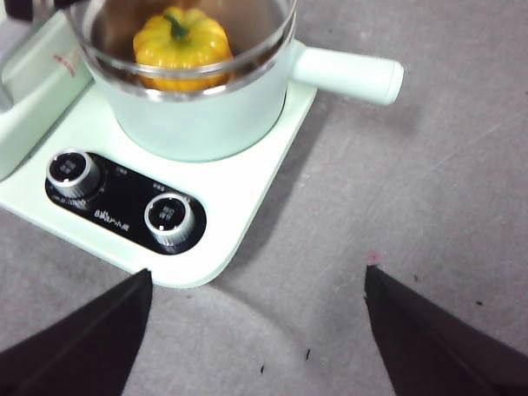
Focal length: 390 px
From the camera's view, which way should the gripper move to reach the yellow pumpkin at (181, 49): left or right? Return JSON.
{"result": "left"}
To grab the yellow pumpkin at (181, 49), should the gripper head left or right in the camera's view? Return JSON.
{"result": "left"}
